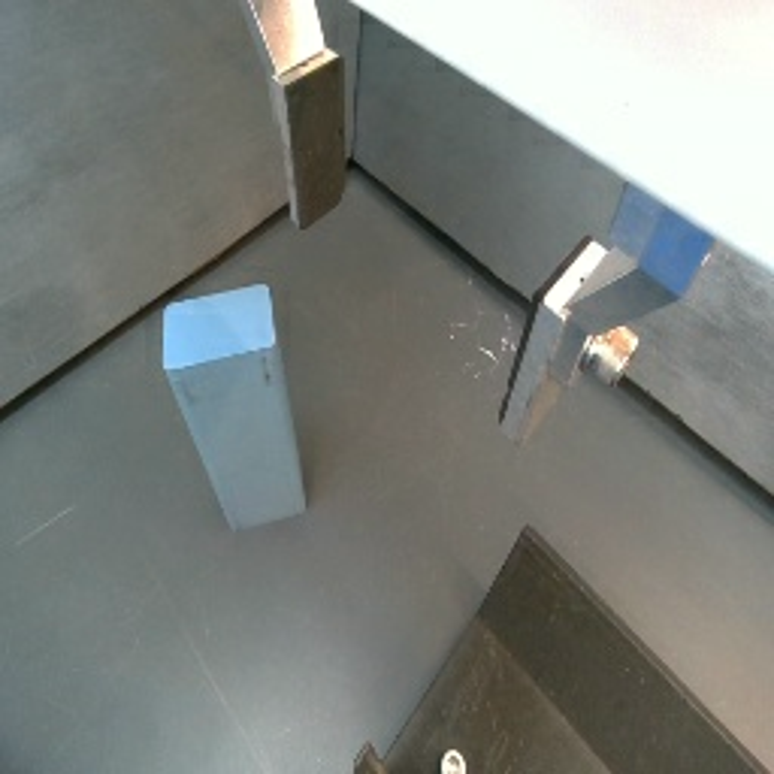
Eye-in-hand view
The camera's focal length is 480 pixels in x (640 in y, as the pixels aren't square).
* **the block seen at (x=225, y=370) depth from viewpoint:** 17.5 centimeters
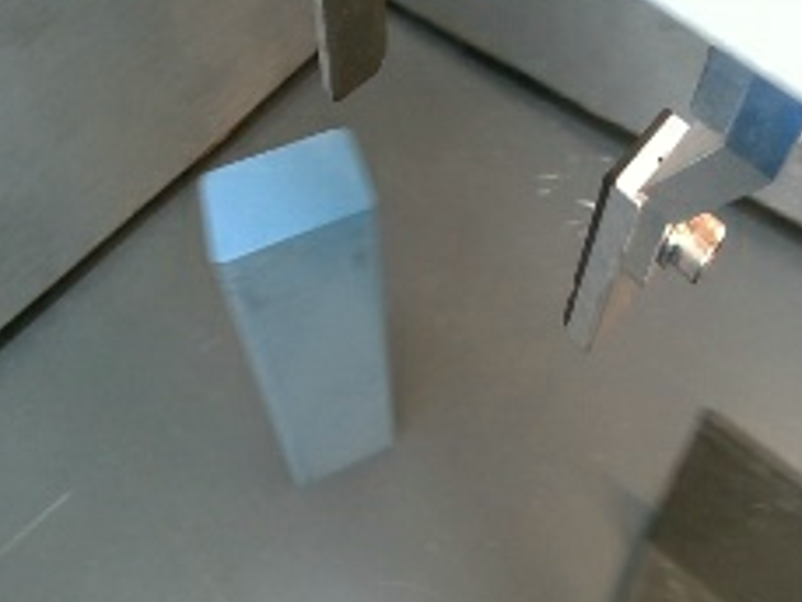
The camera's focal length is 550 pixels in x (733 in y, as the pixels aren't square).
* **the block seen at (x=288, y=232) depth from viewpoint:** 13.5 centimeters
